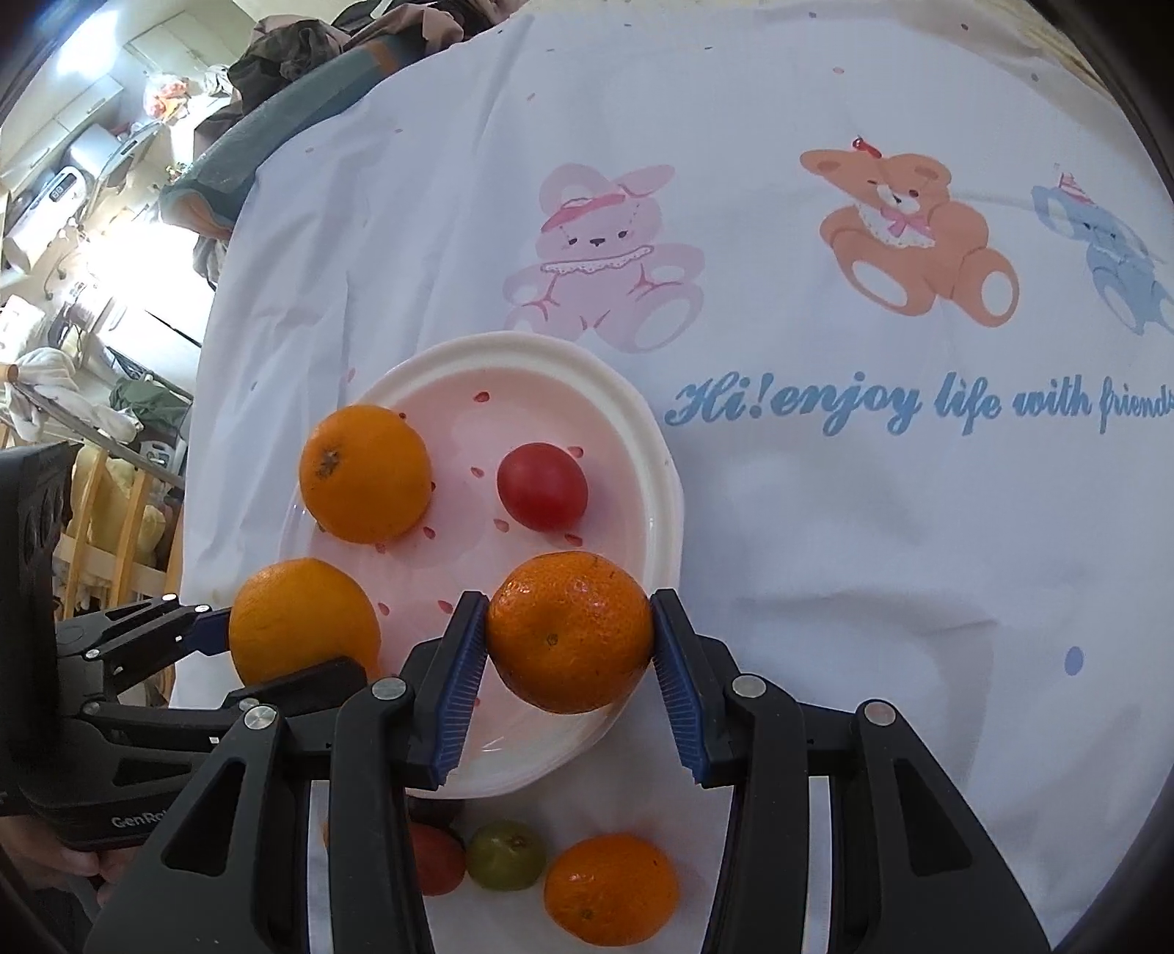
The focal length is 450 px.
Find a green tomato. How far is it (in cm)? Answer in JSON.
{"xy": [505, 856], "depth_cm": 11.8}
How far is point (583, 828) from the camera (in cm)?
12.8
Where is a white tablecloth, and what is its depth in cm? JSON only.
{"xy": [880, 588], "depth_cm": 11.5}
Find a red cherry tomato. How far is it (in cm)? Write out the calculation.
Pixel: (543, 486)
Endpoints: (497, 488), (588, 488)
Size in the image = 588 - 497 = 91 px
Real size: about 3.5 cm
Depth = focal length * real size / size in the image = 450 * 3.5 / 91 = 17.3 cm
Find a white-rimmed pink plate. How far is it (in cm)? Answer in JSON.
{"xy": [654, 456], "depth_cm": 15.1}
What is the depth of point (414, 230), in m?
0.286
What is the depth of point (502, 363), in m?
0.200
